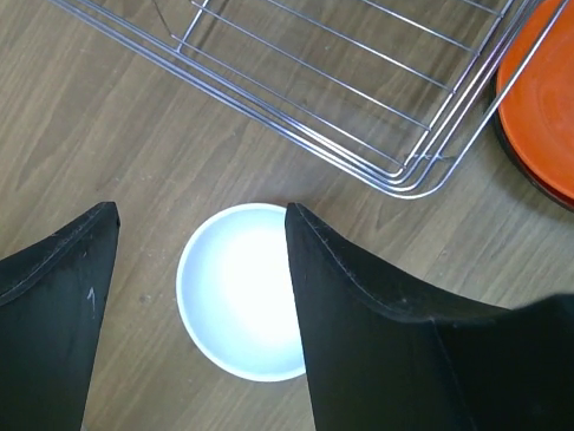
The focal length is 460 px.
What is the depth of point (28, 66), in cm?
44.8
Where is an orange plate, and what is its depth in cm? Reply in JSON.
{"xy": [546, 111], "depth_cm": 29.3}
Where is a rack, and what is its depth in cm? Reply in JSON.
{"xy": [373, 82], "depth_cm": 35.1}
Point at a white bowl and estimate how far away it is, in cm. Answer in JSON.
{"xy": [234, 292], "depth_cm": 35.4}
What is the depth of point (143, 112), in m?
0.407
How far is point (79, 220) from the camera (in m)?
0.126
